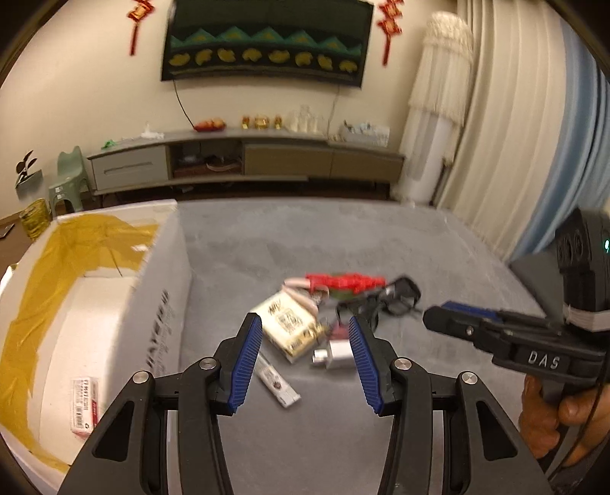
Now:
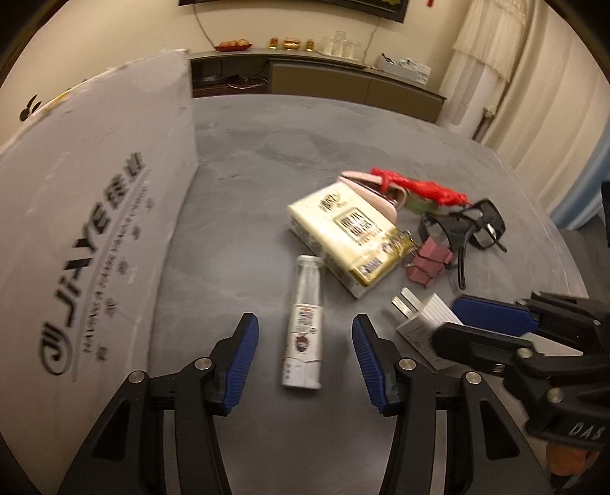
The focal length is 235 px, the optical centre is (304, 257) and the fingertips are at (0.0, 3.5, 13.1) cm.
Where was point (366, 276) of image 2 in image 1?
[292, 352]
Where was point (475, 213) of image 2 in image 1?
[387, 292]
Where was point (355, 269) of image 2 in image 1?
[286, 348]
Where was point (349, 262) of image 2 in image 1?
[283, 344]
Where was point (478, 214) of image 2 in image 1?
[389, 292]
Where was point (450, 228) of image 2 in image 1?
[359, 310]
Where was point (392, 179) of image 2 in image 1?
[318, 282]
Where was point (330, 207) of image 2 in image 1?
[274, 310]
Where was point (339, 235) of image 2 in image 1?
[278, 329]
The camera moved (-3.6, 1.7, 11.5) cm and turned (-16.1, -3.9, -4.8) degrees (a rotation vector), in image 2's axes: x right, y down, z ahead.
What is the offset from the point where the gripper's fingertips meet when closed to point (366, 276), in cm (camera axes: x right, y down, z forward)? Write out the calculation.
Same point in image 1: (292, 352)
Lens distortion: small
With the camera's turn undone = (292, 352) rotated by (16.1, 3.9, 4.8) degrees = (304, 281)
Disparity in x = 304 - 366 = -62 px
Pixels from centre = 304 - 304 = 0 px
Depth = (focal length * move right - pixels from centre * move ahead) / disparity = (235 * (-3.6) - 0 * 11.5) / (-62) = (-846 - 0) / (-62) = -846 / (-62) = 13.6 cm
Right of the camera = (x - centre x) * depth / focal length = (366 - 304) * 13.6 / 235 = 3.6 cm
Down from the camera = (y - centre y) * depth / focal length = (276 - 257) * 13.6 / 235 = 1.1 cm
Offset = (right, down, depth) - fingertips = (3.6, 1.1, 13.6) - (0.0, 3.5, 13.1) = (3.6, -2.4, 0.5) cm
If I closed now, would that point be between the fingertips? no
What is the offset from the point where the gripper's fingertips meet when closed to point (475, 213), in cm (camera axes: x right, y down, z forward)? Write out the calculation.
Same point in image 1: (387, 292)
Lens distortion: too large to triangulate
Depth by eye: about 19.1 cm
Right of the camera: about 17.5 cm
Down from the camera: about -4.5 cm
Offset = (right, down, depth) - fingertips = (17.5, -4.5, 19.1) - (0.0, 3.5, 13.1) = (17.5, -8.0, 6.0) cm
If I closed now, would that point be between the fingertips? no
